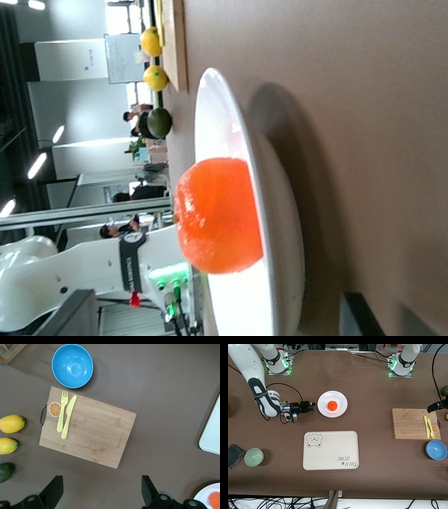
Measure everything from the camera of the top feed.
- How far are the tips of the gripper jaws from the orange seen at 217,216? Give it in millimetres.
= 81
